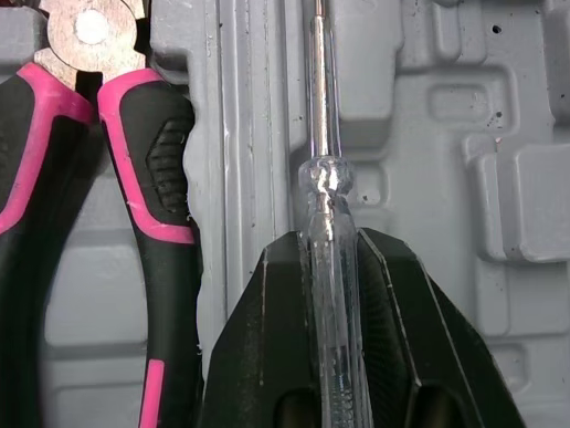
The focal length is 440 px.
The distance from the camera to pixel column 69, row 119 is 4.5 inches.
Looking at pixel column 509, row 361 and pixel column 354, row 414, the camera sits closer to pixel column 354, row 414.
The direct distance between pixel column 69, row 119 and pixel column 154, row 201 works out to 1.2 inches.
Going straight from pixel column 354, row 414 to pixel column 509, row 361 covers 1.9 inches.
